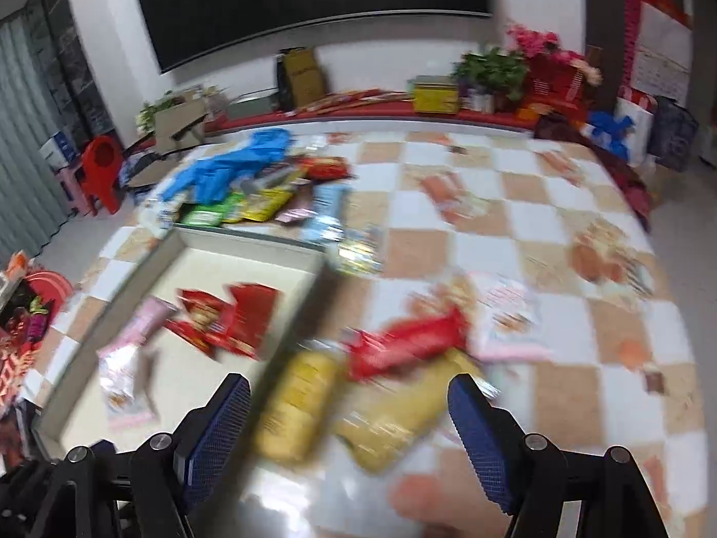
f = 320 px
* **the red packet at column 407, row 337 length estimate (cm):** 8.8
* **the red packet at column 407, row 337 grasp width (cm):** 3.2
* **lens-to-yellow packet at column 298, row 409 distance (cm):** 18.4
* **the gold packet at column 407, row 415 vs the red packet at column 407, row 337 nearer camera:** gold packet
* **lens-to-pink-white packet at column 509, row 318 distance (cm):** 20.2
